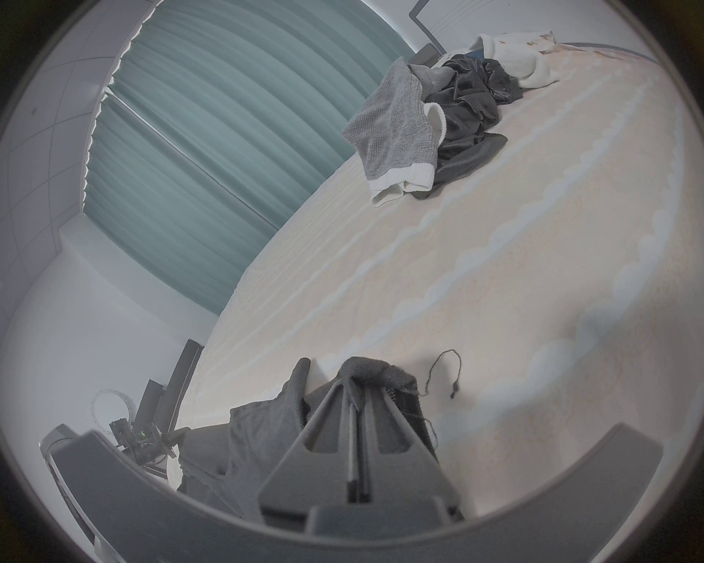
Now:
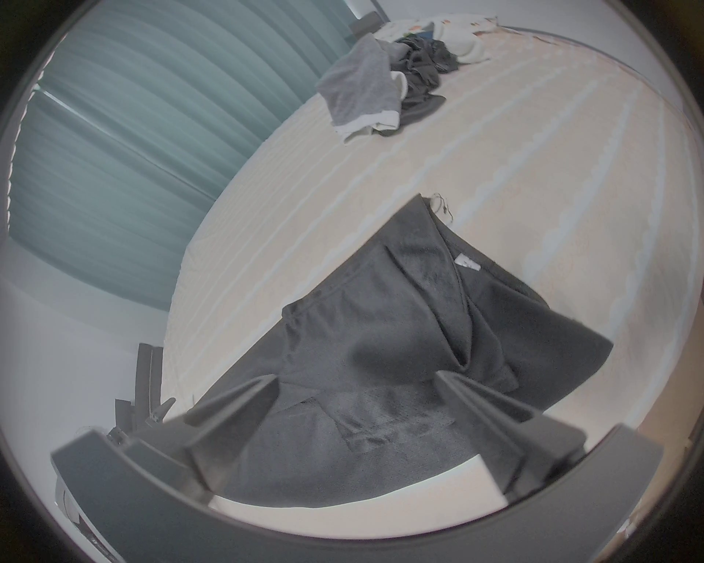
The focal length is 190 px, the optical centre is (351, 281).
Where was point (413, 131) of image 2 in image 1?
[454, 193]
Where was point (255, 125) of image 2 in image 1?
[319, 162]
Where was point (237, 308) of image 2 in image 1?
[241, 367]
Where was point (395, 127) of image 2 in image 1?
[428, 187]
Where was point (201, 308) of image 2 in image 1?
[228, 342]
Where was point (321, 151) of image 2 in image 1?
[353, 209]
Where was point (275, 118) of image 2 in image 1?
[339, 156]
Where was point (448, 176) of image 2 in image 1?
[490, 305]
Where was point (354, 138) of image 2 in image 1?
[384, 198]
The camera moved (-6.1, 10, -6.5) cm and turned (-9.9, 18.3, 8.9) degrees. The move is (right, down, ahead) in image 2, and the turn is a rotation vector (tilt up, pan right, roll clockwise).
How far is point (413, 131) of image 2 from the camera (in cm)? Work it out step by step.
In image 1: (454, 193)
Lens distortion: too large to triangulate
Depth by eye ~ 23.2 cm
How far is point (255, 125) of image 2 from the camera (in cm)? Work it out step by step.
In image 1: (319, 162)
Lens distortion: too large to triangulate
Depth by eye ~ 93.5 cm
